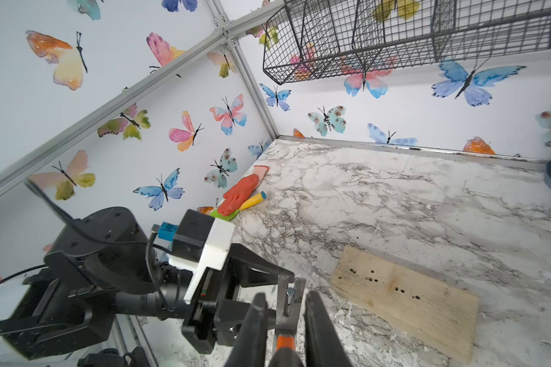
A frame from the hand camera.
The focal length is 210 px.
What depth does the camera see the wooden board at (x=429, y=309) at? A rough figure will do. 12 in
I'm wondering whether the wooden board at (x=429, y=309) is less wide than 4.5 in. Yes or no? yes
